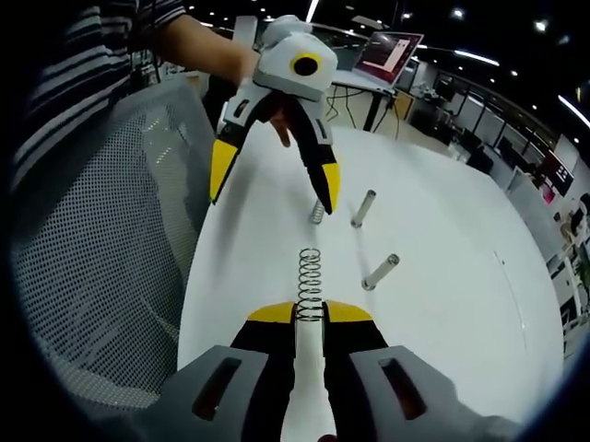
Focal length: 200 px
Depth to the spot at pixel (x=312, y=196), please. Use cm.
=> about 29.1 centimeters
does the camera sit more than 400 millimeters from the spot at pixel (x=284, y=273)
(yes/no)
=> no
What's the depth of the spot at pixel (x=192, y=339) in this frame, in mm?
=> about 132 millimeters
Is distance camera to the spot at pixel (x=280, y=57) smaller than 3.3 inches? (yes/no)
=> no
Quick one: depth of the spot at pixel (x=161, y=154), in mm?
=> about 187 millimeters
